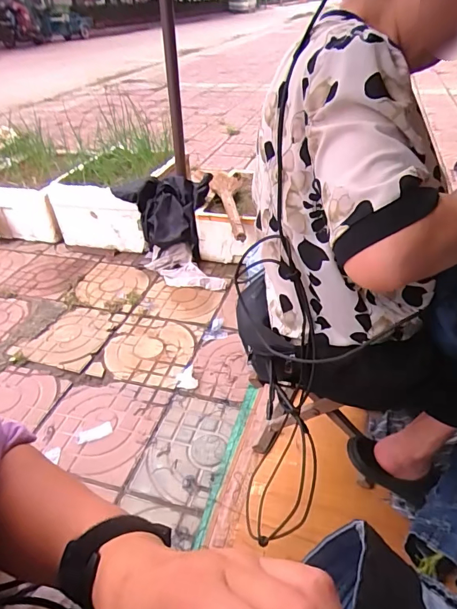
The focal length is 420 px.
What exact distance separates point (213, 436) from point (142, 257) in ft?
3.412

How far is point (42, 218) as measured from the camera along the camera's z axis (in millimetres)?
1973

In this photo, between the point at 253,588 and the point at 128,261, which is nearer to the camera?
the point at 253,588

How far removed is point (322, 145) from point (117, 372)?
1.032m

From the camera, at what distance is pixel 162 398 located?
1208 mm

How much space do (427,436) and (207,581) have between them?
783 mm

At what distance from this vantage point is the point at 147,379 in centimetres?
127.3

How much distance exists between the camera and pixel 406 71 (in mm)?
452

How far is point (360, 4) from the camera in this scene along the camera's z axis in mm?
576

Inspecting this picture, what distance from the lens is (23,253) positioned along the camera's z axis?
79.03 inches

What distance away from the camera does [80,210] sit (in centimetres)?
186.0

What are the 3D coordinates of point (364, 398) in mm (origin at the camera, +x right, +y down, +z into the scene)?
(245, 169, 748)

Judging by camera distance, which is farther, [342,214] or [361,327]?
[361,327]

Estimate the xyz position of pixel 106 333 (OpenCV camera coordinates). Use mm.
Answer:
(-432, 103, 1468)

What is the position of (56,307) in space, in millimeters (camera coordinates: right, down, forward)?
(-666, 13, 1607)

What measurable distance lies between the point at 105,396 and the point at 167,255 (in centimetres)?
72.9

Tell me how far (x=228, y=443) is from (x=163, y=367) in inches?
13.94

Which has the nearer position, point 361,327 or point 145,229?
point 361,327

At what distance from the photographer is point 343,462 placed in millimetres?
1004

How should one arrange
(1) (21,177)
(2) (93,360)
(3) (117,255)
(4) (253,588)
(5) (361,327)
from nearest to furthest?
(4) (253,588) → (5) (361,327) → (2) (93,360) → (3) (117,255) → (1) (21,177)

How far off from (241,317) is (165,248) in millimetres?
1084

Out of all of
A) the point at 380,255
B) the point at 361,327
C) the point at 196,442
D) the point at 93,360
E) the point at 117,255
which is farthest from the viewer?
the point at 117,255

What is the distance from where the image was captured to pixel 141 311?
5.147ft
